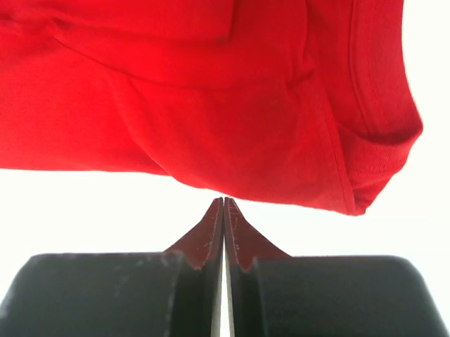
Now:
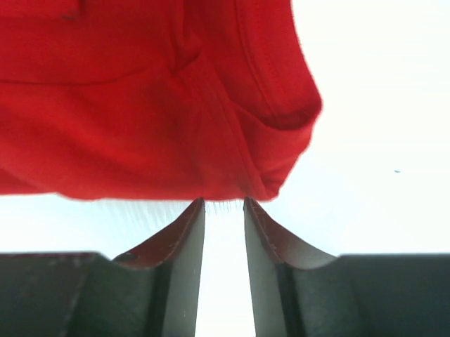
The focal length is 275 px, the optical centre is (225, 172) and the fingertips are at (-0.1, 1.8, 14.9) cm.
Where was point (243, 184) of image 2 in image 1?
[335, 197]
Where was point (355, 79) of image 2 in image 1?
out of view
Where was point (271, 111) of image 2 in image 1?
[368, 130]
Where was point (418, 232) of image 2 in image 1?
out of view
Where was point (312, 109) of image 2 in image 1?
[410, 131]
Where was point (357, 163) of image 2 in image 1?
out of view
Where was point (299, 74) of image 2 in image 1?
[400, 98]
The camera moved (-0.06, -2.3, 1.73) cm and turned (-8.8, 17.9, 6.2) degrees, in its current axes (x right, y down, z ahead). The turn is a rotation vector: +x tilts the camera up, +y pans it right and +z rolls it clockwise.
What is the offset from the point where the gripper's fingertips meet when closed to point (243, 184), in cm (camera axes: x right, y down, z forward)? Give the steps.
In image 1: (335, 197)
Lens distortion: small
With the camera's turn undone = (335, 197) rotated by (8.8, -17.9, -6.2) degrees = (243, 147)
Shift in y = 147 - 184 = -37 px
Pixels from centre = 147 - 172 = -25 px
Depth = (focal length * move down - pixels from centre * move ahead) / shift = (275 * (-2.3) - (-25) * 1.73) / (-37) = (-632.5 - (-43.25)) / (-37) = -589.25 / (-37) = 15.9 cm
Right of the camera = (x - centre x) * depth / focal length = (243 - 225) * 15.9 / 275 = 1.0 cm
Down from the camera = (y - centre y) * depth / focal length = (184 - 172) * 15.9 / 275 = 0.7 cm
From the fingertips = (right, down, depth) - fingertips = (1.0, 0.7, 15.9) - (-0.1, 1.8, 14.9) = (1.1, -1.1, 1.0) cm
Between the fingers? maybe
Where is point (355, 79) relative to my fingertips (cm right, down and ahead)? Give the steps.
In image 1: out of view, so can't triangulate
Estimated depth: about 14.6 cm
Right of the camera = (x - centre x) * depth / focal length = (355 - 225) * 14.6 / 275 = 6.9 cm
Down from the camera = (y - centre y) * depth / focal length = (79 - 172) * 14.6 / 275 = -4.9 cm
From the fingertips = (right, down, depth) - fingertips = (6.9, -4.9, 14.6) - (-0.1, 1.8, 14.9) = (7.0, -6.7, -0.3) cm
Between the fingers? no
